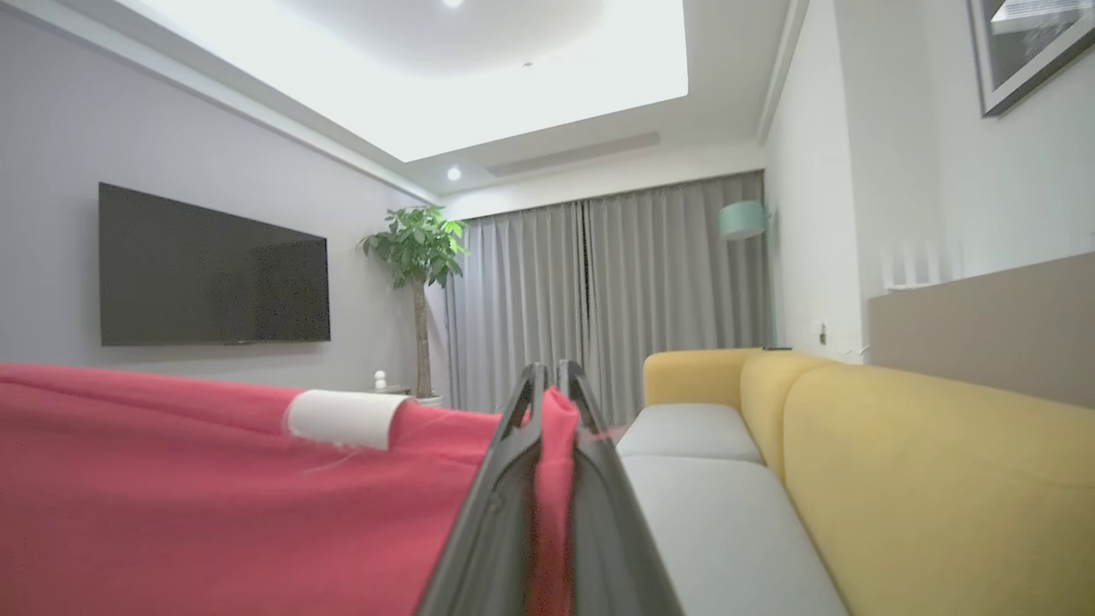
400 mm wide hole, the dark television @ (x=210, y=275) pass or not No.
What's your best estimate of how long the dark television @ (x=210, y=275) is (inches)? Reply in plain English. A ruler laid along the dark television @ (x=210, y=275) would read about 46 in.
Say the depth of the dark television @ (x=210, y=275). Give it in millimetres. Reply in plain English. From the viewpoint of this photo, the dark television @ (x=210, y=275) is 2140 mm away.
